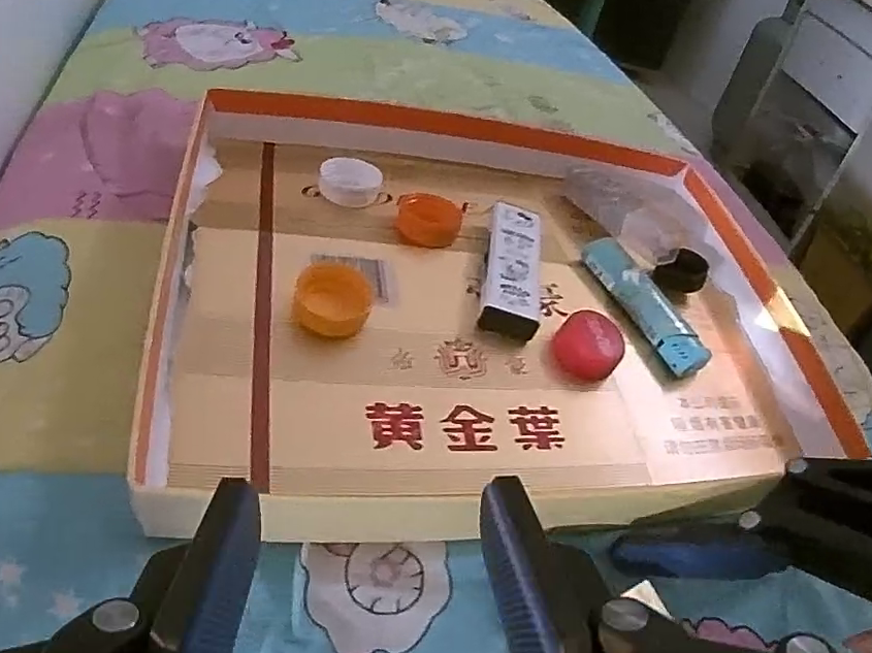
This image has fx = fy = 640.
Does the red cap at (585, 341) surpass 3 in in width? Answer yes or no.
no
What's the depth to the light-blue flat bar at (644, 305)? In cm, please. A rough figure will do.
28 cm
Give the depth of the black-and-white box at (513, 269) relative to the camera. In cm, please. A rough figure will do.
27 cm
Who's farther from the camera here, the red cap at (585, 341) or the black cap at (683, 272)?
the black cap
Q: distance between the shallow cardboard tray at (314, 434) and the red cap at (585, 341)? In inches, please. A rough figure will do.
5 in
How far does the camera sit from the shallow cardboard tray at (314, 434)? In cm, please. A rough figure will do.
21 cm
